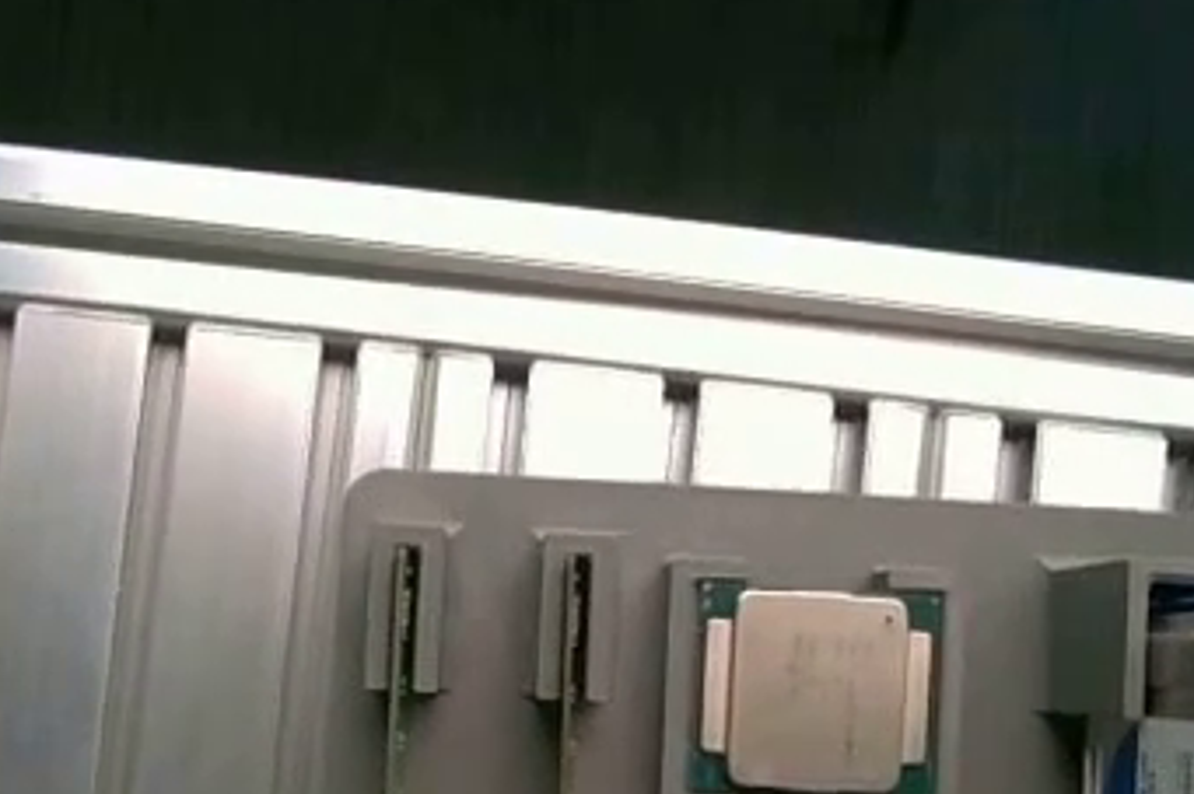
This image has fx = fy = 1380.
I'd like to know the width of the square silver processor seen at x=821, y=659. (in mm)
39
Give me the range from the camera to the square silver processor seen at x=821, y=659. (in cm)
29.7
